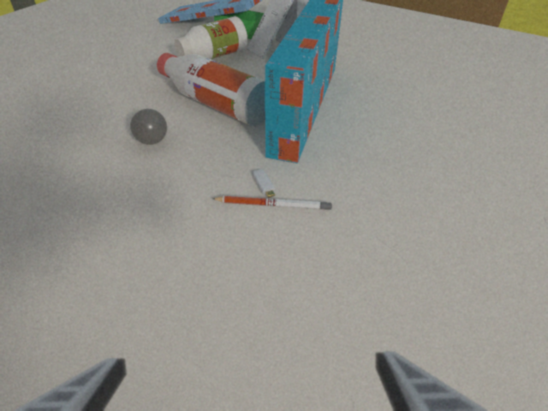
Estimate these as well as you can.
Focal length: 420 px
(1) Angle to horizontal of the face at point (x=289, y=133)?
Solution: 90 degrees
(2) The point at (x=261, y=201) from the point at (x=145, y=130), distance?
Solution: 6 inches
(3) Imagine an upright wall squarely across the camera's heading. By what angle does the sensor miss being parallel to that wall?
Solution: 44 degrees
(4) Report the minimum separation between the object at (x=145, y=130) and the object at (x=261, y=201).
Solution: 4 inches
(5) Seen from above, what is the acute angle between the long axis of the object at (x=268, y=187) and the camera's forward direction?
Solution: 22 degrees
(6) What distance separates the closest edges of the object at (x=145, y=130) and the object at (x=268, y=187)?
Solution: 4 inches
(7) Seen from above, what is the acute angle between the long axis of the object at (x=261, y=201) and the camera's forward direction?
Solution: 86 degrees
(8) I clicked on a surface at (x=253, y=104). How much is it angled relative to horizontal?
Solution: 90 degrees
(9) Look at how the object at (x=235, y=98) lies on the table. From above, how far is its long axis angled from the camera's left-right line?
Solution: 38 degrees
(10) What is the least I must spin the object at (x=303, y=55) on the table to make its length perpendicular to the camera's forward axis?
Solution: 74 degrees
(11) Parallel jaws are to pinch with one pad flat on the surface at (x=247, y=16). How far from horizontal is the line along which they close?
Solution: 88 degrees
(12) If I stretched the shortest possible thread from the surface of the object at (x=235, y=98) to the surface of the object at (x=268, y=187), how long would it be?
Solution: 3 inches
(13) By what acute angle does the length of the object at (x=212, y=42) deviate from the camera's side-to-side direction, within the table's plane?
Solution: 37 degrees
